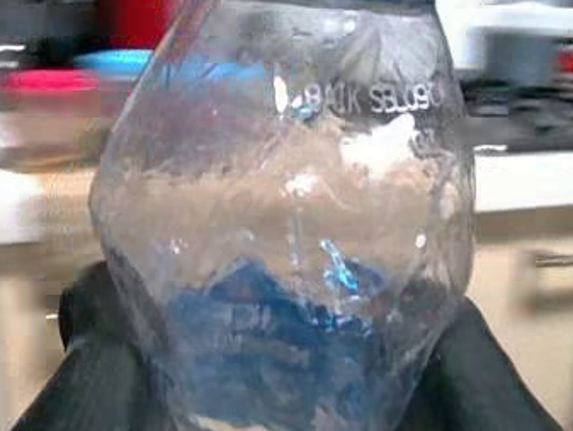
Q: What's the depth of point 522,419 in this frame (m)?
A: 0.067 metres
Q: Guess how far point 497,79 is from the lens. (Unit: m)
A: 1.012 metres
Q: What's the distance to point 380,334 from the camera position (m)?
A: 0.072 metres
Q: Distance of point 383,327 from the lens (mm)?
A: 72 millimetres
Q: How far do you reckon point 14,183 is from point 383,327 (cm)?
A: 43.0 centimetres
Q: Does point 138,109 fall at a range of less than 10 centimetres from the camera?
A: Yep
